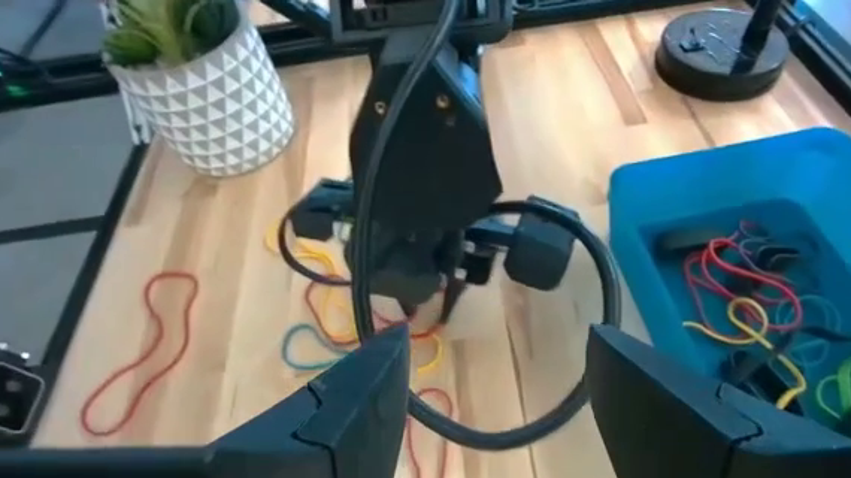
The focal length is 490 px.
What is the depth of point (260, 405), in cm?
35.6
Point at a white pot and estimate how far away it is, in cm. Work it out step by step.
Location: (212, 102)
Edge pixels: (155, 127), (280, 81)
Span in pixels = sqrt((280 - 155)**2 + (127 - 81)**2) = 133 px
Actual span ~ 12.3 cm
Distance = focal length * actual span / span in pixels = 490 * 12.3 / 133 = 45.3 cm
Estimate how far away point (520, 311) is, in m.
0.38
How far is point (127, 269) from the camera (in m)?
0.45
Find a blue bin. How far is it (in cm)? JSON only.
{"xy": [799, 181], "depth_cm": 39.7}
